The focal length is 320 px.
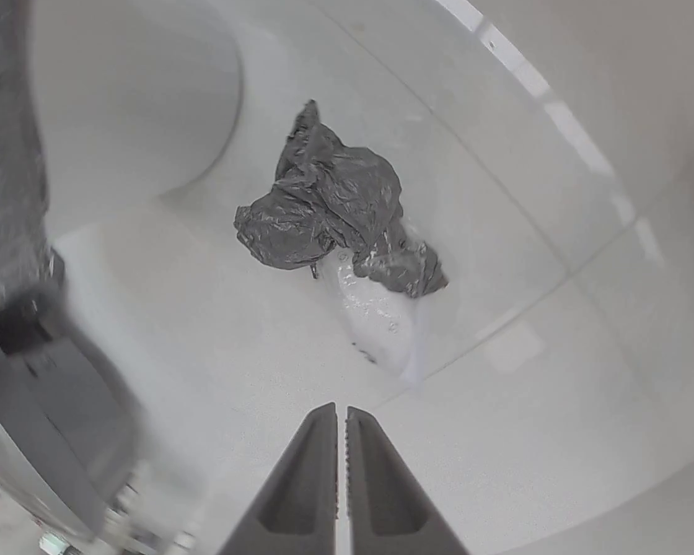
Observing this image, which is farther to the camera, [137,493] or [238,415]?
[137,493]

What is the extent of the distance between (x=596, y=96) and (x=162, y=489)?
1.04 m

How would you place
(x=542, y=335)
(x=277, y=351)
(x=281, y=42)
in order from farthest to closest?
1. (x=277, y=351)
2. (x=542, y=335)
3. (x=281, y=42)

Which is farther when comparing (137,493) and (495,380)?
(137,493)

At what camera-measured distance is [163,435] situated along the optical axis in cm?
50.8

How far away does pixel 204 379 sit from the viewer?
0.40m

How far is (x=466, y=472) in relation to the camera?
15.07 inches

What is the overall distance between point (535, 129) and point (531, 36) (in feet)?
0.23

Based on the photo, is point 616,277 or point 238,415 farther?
point 238,415

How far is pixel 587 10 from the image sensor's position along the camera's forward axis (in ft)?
0.50

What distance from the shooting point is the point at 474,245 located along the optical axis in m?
0.25

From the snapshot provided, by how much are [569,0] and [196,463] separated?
801mm

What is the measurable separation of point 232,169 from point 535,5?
0.923ft

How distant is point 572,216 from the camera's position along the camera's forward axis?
22.4cm

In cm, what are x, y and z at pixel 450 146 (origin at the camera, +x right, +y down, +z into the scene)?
(8.0, -9.8, 22.4)

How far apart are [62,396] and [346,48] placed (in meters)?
0.53

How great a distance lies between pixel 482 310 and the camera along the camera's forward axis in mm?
277

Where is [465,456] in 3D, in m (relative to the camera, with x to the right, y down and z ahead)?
(0.148, 0.228, 0.368)

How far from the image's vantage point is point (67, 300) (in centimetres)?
41.2

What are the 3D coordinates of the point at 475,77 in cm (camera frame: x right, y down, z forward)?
(9.5, -14.3, 19.7)

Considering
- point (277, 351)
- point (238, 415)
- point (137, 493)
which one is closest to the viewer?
point (277, 351)

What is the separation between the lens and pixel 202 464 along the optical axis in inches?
20.49

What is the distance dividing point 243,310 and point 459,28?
0.32m
